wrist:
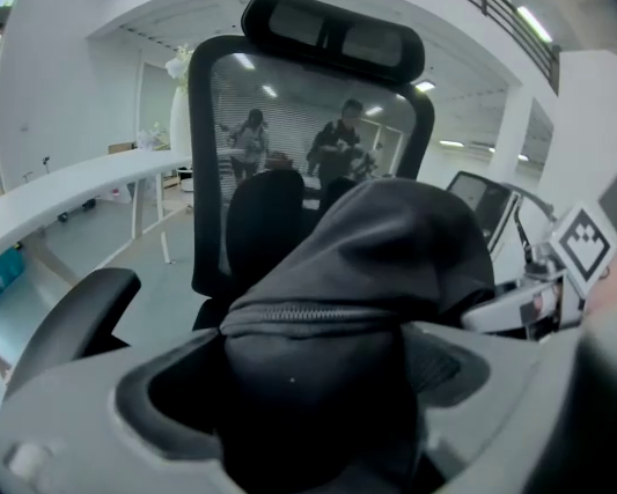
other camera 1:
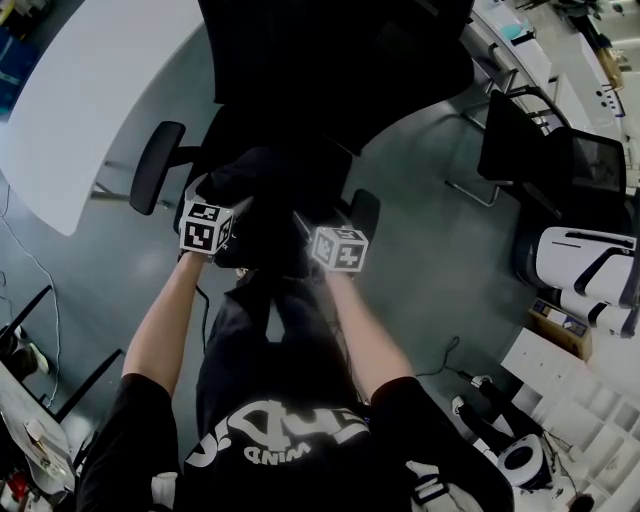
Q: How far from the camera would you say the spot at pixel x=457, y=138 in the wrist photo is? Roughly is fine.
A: Around 391 cm.
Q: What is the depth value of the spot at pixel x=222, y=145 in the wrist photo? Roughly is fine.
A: Around 26 cm.
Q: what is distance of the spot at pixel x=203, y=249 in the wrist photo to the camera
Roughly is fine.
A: Around 32 cm.
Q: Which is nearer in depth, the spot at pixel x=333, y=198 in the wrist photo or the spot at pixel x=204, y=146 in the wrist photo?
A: The spot at pixel x=204, y=146 in the wrist photo.
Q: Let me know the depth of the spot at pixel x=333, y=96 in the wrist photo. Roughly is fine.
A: Around 28 cm.
